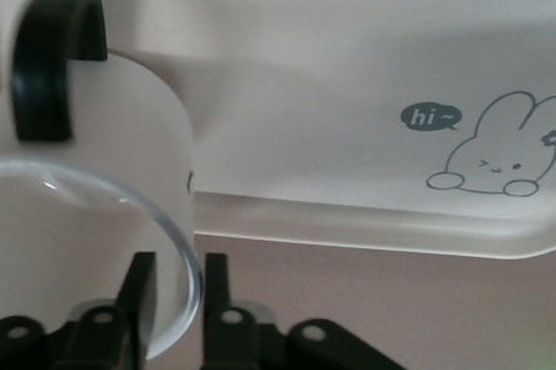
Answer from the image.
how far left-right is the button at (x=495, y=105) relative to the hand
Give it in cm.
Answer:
Not found.
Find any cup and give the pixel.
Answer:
(x=63, y=224)
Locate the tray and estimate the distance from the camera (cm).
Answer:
(x=366, y=0), 18.3cm
